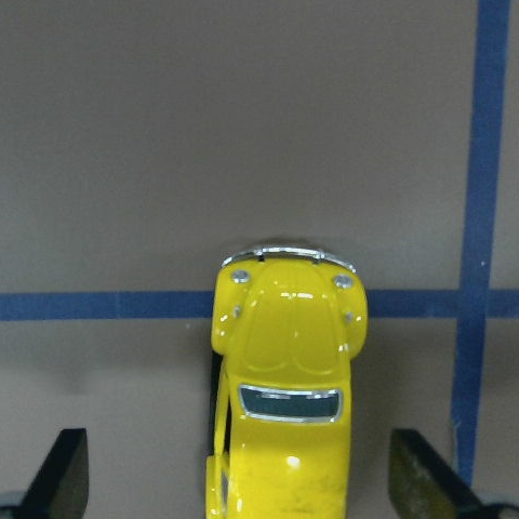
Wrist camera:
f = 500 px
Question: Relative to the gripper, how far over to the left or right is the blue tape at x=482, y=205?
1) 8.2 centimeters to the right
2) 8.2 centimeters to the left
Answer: 1

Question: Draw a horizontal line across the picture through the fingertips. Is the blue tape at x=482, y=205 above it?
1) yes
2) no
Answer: 1

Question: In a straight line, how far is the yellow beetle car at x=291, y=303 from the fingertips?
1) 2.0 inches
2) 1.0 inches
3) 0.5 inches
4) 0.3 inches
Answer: 1

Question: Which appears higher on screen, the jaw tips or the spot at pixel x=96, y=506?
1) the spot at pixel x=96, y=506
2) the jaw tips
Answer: 2

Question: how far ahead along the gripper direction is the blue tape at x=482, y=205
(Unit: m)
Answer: 0.012 meters

